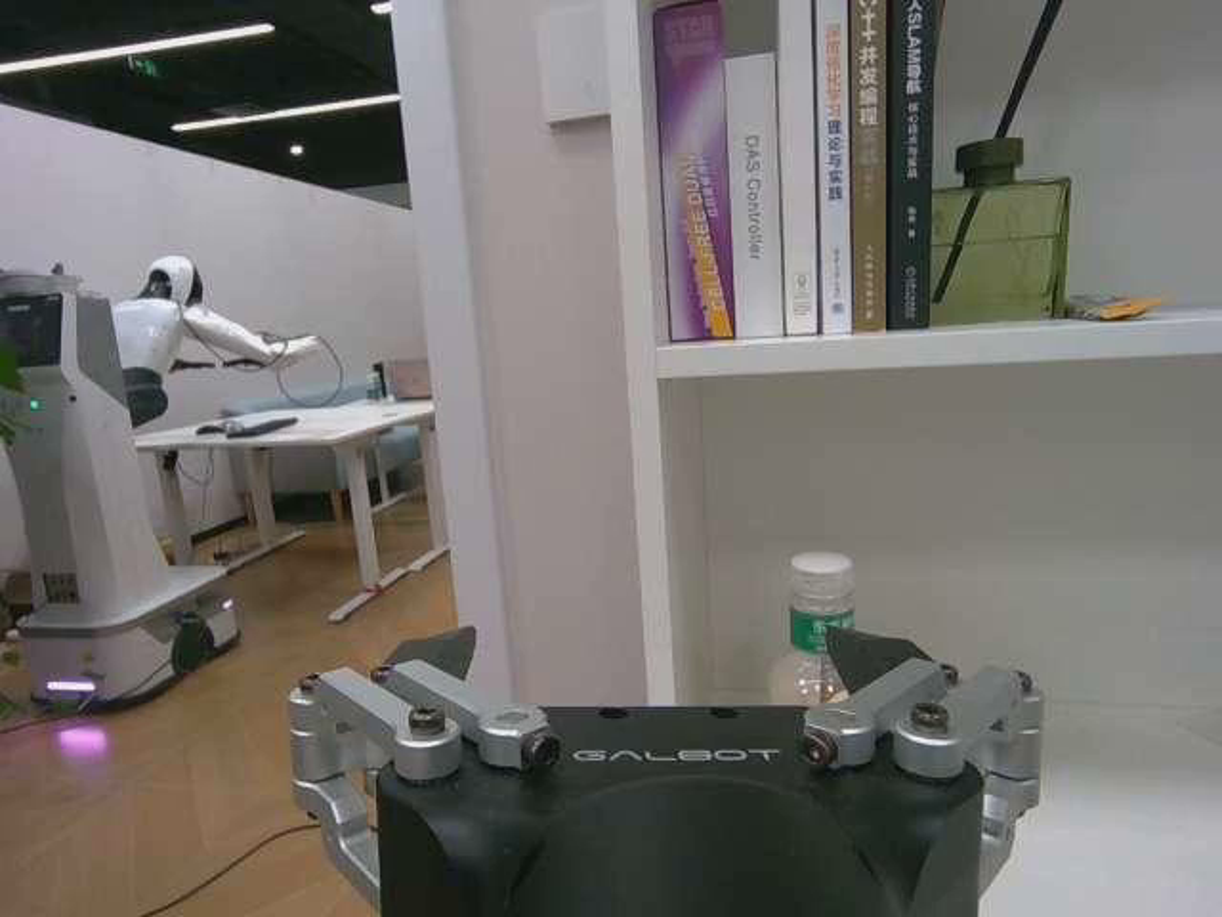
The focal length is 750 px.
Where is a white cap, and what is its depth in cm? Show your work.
Location: (821, 574)
Edges: (791, 575), (852, 575)
Size in the image = 852 - 791 = 61 px
True size ~ 3.8 cm
Depth = focal length * true size / size in the image = 750 * 3.8 / 61 = 46.7 cm
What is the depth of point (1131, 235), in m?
0.583
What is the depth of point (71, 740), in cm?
214.8
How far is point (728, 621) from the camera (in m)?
0.718
